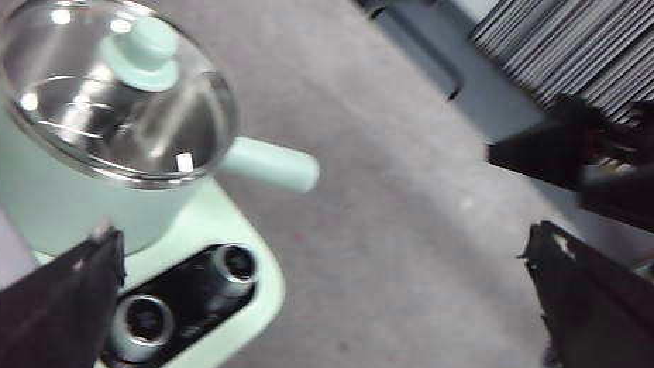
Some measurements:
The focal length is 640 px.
Q1. If someone named the wrong side of the handle at (275, 164) for the lid at (102, 79) from the camera's view, which side would the error say: left or right?
A) right B) left
A1. A) right

Q2. Turn the picture a full 360 degrees. Is the handle at (275, 164) now to the left or right of the lid at (102, 79)?
A) right B) left
A2. A) right

